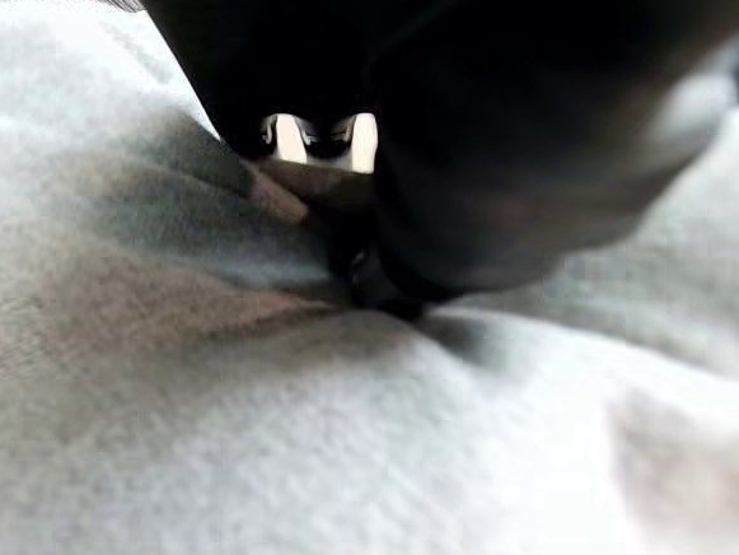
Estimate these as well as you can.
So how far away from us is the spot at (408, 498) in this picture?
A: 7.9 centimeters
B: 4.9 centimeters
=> A
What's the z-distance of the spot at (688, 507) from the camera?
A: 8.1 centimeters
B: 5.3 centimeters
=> A
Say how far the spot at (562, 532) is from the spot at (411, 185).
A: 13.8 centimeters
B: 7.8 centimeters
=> B
